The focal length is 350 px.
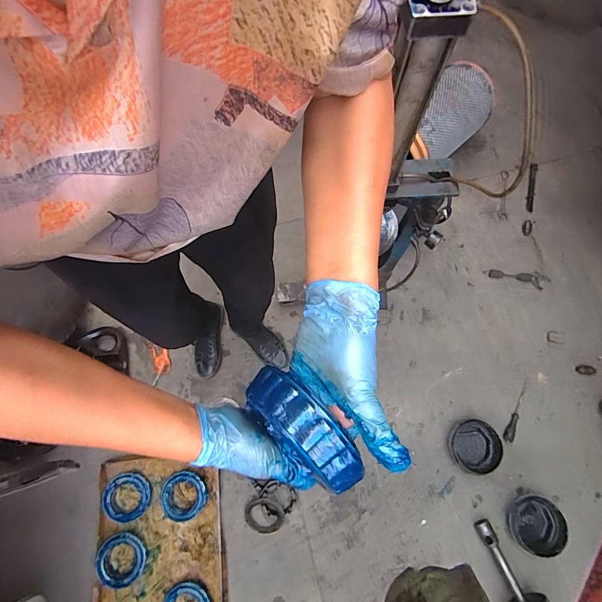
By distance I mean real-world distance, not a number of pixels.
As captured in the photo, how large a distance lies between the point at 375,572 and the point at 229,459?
1032 mm

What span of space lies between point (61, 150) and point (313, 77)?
0.498 ft

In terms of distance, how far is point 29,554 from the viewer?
108.7 centimetres

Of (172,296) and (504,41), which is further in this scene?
(504,41)

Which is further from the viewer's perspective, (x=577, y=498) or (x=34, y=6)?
(x=577, y=498)

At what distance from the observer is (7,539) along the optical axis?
1.06 m

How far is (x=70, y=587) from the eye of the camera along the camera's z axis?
3.645 ft

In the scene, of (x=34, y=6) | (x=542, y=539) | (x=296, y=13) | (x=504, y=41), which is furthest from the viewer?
(x=504, y=41)

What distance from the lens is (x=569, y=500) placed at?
1.13 metres

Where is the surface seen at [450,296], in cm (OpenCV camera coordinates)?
(56.5, -1.8, 134.2)

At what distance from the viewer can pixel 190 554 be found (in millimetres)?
1092

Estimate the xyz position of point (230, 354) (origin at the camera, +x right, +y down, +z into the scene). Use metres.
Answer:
(-0.253, 0.193, 1.270)

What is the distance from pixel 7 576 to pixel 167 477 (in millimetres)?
485

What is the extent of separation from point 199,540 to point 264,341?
647 mm

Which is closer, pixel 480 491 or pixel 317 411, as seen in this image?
pixel 317 411

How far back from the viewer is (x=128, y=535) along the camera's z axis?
107.3 cm

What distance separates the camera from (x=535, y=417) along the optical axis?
1.23 meters

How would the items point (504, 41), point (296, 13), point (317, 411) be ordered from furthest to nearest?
point (504, 41) > point (317, 411) > point (296, 13)

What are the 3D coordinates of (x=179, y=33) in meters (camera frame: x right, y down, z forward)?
(-0.057, -0.126, 0.167)

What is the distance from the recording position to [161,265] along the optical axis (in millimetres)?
583

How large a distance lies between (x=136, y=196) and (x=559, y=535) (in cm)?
144.9

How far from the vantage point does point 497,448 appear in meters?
1.15

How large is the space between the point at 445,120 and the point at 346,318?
1.32 metres
